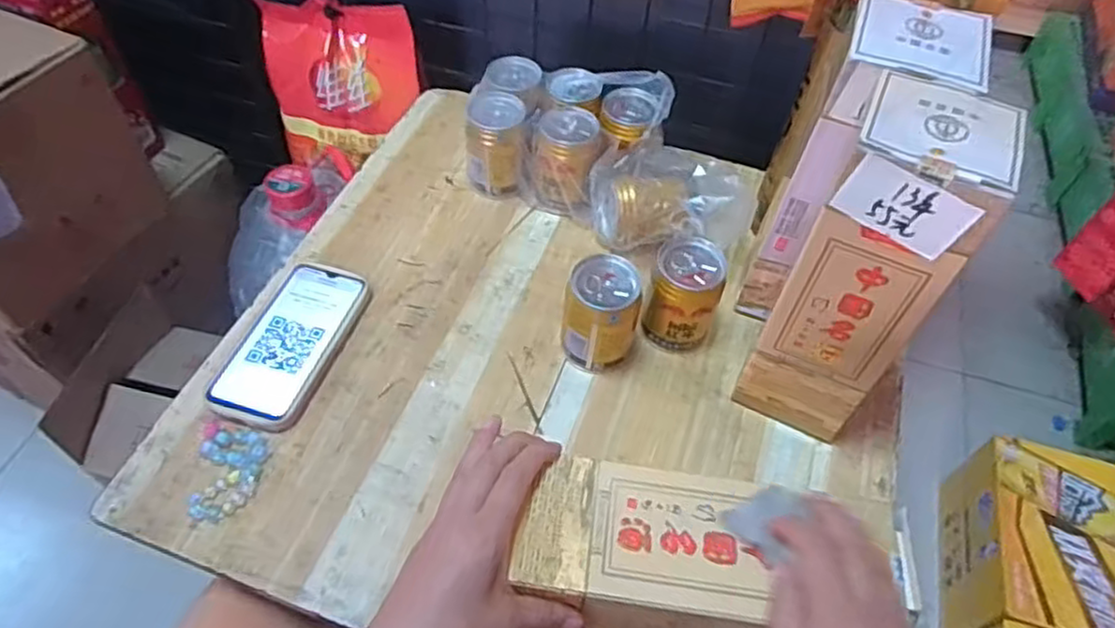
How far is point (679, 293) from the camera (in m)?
0.597
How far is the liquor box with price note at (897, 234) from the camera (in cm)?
51.5
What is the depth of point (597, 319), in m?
0.577
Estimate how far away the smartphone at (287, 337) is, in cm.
62.6
